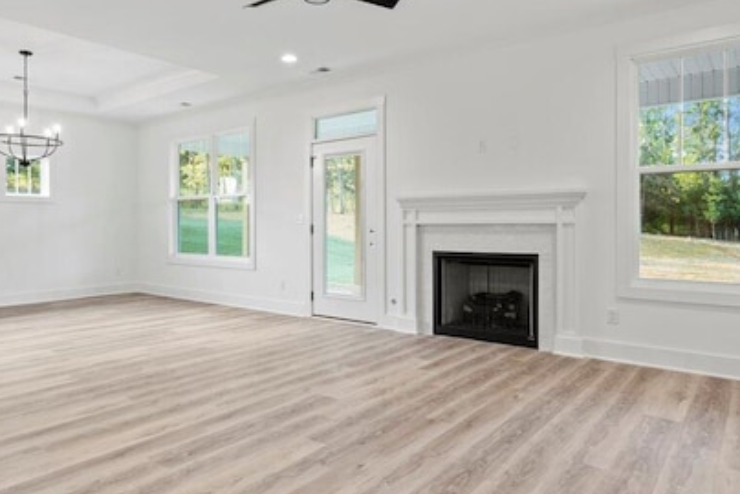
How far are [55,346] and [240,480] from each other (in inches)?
137

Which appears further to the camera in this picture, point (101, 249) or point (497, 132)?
point (101, 249)

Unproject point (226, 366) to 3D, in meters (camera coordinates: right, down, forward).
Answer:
(-1.18, 0.97, 4.34)

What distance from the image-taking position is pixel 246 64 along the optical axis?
577 cm

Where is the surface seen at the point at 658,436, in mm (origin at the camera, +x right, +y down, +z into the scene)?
(1529, 1012, 3156)

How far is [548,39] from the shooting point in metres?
5.08

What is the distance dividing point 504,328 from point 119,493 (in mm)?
3960

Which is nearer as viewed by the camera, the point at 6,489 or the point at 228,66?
the point at 6,489

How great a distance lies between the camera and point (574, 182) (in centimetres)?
499

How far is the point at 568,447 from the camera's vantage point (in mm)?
2953

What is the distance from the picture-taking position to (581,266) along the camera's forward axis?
4969 millimetres

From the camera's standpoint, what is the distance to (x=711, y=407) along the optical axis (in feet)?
12.1

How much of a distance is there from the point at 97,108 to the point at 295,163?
365cm

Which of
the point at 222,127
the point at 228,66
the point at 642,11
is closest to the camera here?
the point at 642,11

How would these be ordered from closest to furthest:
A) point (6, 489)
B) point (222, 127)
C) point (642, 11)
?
point (6, 489) → point (642, 11) → point (222, 127)

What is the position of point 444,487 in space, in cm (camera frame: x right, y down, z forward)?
(31, 104, 245)

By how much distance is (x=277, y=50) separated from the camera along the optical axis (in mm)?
5344

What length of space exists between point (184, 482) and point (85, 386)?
180 cm

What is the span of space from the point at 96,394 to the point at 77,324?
2.93 meters

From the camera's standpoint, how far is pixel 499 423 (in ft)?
10.7

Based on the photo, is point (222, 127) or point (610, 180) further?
point (222, 127)

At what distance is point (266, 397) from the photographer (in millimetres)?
3577

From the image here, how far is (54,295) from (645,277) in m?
7.84
